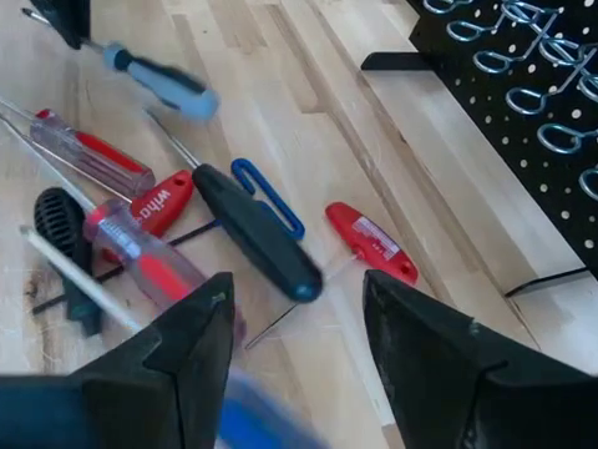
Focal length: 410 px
Were the red key near (374, 247) swapped with the black handle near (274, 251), would the red key near (374, 247) move toward the right side of the frame?
Answer: no
Picture this frame reflected across its vertical center line. On which side of the black handle, right or left, does the red key near (374, 247) land?
Answer: left
